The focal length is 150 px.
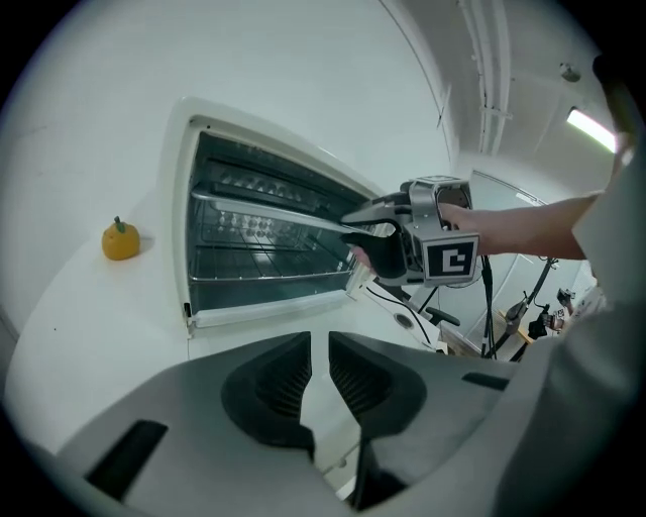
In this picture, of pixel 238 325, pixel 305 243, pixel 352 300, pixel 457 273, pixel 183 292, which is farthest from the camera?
pixel 305 243

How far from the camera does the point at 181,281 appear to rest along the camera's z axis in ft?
0.44

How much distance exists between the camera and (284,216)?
0.19 m

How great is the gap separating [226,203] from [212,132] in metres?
0.07

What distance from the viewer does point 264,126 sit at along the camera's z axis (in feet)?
0.36

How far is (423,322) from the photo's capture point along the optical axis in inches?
16.10

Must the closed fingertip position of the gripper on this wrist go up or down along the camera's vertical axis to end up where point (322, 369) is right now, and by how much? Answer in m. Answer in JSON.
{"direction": "down", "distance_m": 0.110}

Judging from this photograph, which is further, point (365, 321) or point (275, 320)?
point (365, 321)

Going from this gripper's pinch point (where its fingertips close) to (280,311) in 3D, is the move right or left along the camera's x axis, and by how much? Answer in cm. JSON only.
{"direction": "left", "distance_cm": 7.8}

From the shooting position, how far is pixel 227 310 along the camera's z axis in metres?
0.20

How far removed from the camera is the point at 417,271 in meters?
0.17

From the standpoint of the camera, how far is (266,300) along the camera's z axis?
250mm

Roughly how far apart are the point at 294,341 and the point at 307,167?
177mm

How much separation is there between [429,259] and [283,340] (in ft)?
0.47

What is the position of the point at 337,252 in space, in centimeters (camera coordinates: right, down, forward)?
(4.2, -1.4, 38.8)

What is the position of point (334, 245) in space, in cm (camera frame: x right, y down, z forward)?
(3.5, -3.3, 39.8)

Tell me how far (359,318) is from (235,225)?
0.39 m

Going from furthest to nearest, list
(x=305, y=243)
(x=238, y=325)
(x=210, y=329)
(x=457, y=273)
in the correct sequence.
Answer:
(x=305, y=243), (x=238, y=325), (x=210, y=329), (x=457, y=273)

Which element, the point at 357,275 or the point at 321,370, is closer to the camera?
the point at 321,370

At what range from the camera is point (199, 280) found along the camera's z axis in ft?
0.50

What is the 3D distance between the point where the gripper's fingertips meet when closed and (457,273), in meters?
0.13

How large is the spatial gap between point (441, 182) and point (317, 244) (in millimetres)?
353

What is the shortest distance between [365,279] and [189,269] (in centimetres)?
35.7

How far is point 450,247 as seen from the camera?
0.375ft

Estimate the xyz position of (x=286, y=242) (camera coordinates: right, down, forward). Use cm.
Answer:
(-11.4, -5.0, 48.5)

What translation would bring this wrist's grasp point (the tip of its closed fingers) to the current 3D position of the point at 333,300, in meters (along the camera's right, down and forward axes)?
(0.019, 0.040, 0.219)

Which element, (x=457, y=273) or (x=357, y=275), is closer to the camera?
(x=457, y=273)
